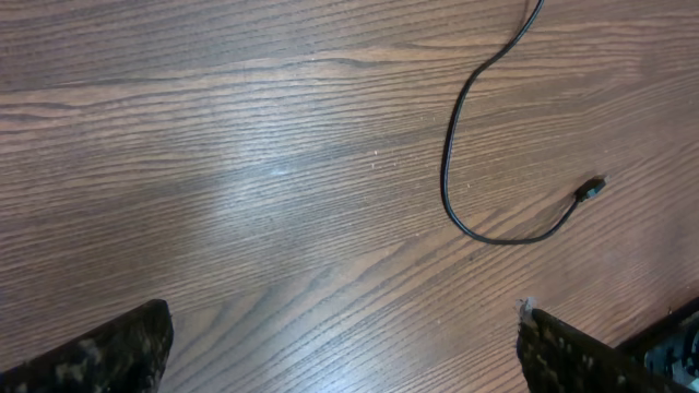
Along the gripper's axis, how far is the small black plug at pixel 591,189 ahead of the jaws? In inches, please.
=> 10.7 inches.
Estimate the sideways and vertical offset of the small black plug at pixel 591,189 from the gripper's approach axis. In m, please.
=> Shift 0.258 metres to the right and 0.087 metres down.
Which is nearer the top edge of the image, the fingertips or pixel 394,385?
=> The fingertips are closer to the top edge than pixel 394,385.
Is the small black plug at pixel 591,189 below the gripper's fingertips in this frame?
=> No.
